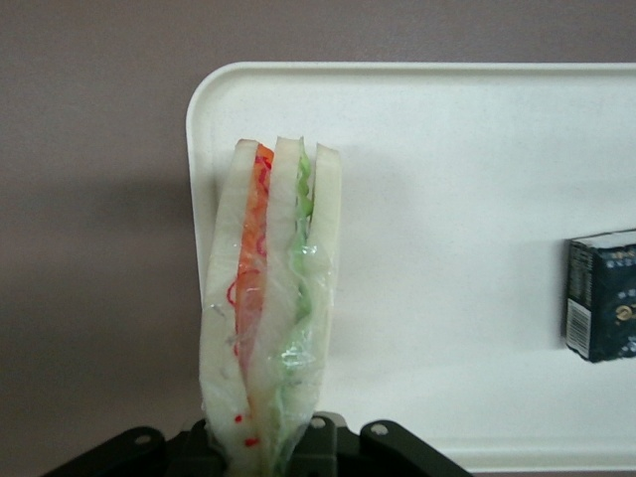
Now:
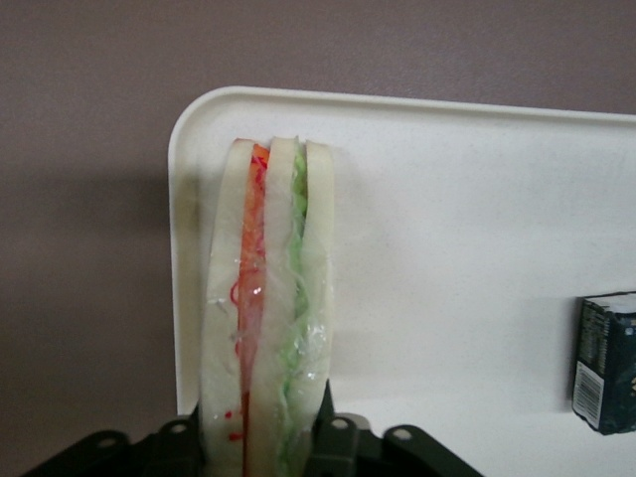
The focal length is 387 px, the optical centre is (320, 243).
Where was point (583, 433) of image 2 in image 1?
[576, 365]
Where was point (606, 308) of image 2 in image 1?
[590, 245]
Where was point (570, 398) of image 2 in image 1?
[564, 335]
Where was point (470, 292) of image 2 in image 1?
[464, 239]
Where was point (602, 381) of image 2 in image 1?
[589, 313]
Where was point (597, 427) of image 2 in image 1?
[587, 357]
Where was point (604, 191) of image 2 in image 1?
[584, 138]
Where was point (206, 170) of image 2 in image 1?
[219, 140]
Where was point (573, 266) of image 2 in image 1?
[559, 210]
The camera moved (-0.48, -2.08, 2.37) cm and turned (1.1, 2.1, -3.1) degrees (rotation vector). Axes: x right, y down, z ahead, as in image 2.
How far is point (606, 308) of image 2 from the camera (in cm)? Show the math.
Match in image 1: (590, 245)
Lens distortion: small
With the camera's turn undone = (590, 245) rotated by (-1.1, -2.1, 3.1) degrees = (569, 266)
Shift in y = 266 - 308 = -42 px
Pixels from centre = 266 - 243 = 23 px
Depth = (focal length * move down - pixels from centre * move ahead) / shift = (387 * (-2.08) - 23 * 2.37) / (-42) = (-804.96 - 54.51) / (-42) = -859.47 / (-42) = 20.5 cm
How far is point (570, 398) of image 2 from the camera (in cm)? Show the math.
Match in image 1: (564, 335)
Lens distortion: small
With the camera's turn undone = (564, 335) rotated by (-1.1, -2.1, 3.1) degrees = (540, 353)
Shift in y = 353 - 398 = -45 px
Pixels from centre = 353 - 243 = 110 px
Depth = (focal length * move down - pixels from centre * move ahead) / shift = (387 * (-2.08) - 110 * 2.37) / (-45) = (-804.96 - 260.7) / (-45) = -1065.66 / (-45) = 23.7 cm
